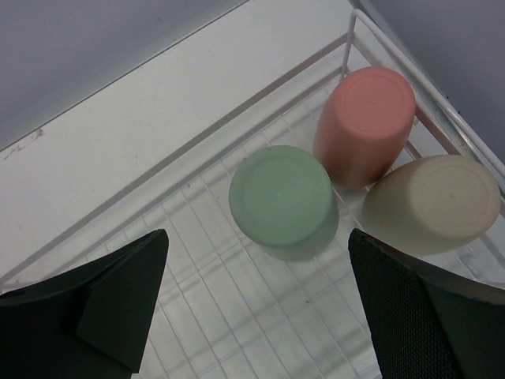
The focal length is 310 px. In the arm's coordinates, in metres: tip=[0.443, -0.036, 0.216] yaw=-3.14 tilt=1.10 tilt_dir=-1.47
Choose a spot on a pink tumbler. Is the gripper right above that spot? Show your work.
Pink tumbler: pixel (367, 116)
Going straight down, the gripper lands at: (266, 236)
Offset right in the picture ≈ 0.063 m
Offset up in the picture ≈ 0.080 m
Picture right, in the arm's axes = (cos(yaw), sin(yaw)) = (cos(-3.14), sin(-3.14)) = (-1.000, -0.002)
Picture up, in the arm's axes = (-sin(yaw), cos(yaw)) = (0.002, -1.000)
Move = offset right × picture right + offset up × picture up = 0.063 × (-1.000, -0.002) + 0.080 × (0.002, -1.000) = (-0.063, -0.080) m
Goal = tip + move = (0.443, -0.036) + (-0.063, -0.080) = (0.380, -0.116) m
Distance to move = √((-0.063)² + (-0.080)²) = 0.102 m
Lined up (within 0.02 m)? 0.102 ≥ 0.02, so no
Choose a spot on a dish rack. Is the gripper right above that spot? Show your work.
Dish rack: pixel (242, 313)
Going straight down, the gripper lands at: (266, 236)
Offset right in the picture ≈ -0.057 m
Offset up in the picture ≈ -0.070 m
Picture right, in the arm's axes = (cos(yaw), sin(yaw)) = (cos(-3.14), sin(-3.14)) = (-1.000, -0.002)
Picture up, in the arm's axes = (-sin(yaw), cos(yaw)) = (0.002, -1.000)
Move = offset right × picture right + offset up × picture up = -0.057 × (-1.000, -0.002) + (-0.070) × (0.002, -1.000) = (0.057, 0.070) m
Goal = tip + move = (0.443, -0.036) + (0.057, 0.070) = (0.500, 0.034) m
Distance to move = √(0.057² + 0.070²) = 0.090 m
Lined up (within 0.02 m)? 0.090 ≥ 0.02, so no
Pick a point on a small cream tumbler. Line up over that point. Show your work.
Small cream tumbler: pixel (434, 204)
Going straight down, the gripper lands at: (266, 236)
Offset right in the picture ≈ 0.099 m
Offset up in the picture ≈ 0.020 m
Picture right, in the arm's axes = (cos(yaw), sin(yaw)) = (cos(-3.14), sin(-3.14)) = (-1.000, -0.002)
Picture up, in the arm's axes = (-sin(yaw), cos(yaw)) = (0.002, -1.000)
Move = offset right × picture right + offset up × picture up = 0.099 × (-1.000, -0.002) + 0.020 × (0.002, -1.000) = (-0.099, -0.020) m
Goal = tip + move = (0.443, -0.036) + (-0.099, -0.020) = (0.344, -0.056) m
Distance to move = √((-0.099)² + (-0.020)²) = 0.101 m
Lined up before the move (within 0.02 m)? 0.101 ≥ 0.02, so no
